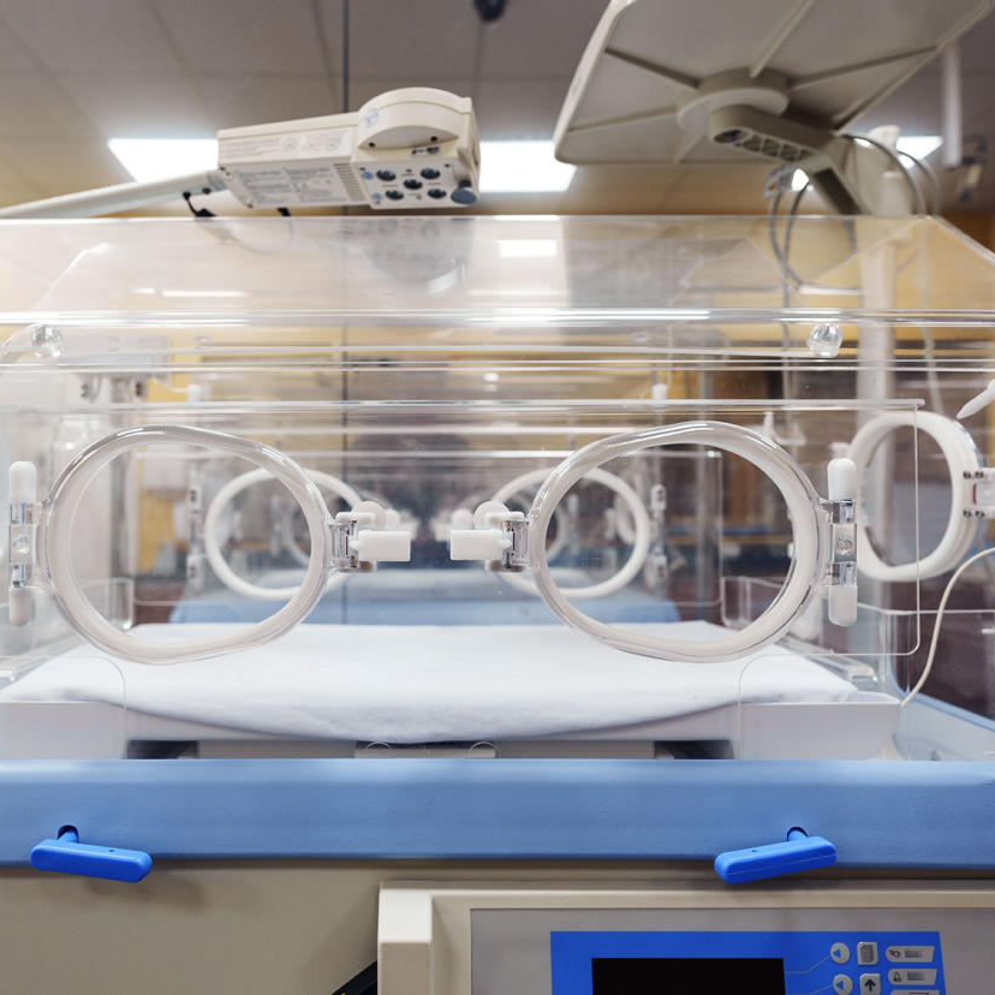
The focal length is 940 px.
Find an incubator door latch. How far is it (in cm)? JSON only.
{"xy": [842, 542], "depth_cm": 64.3}
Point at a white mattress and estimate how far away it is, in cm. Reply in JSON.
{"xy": [425, 681], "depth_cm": 71.1}
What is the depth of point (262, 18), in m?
1.55
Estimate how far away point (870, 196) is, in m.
0.98
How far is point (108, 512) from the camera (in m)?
1.09
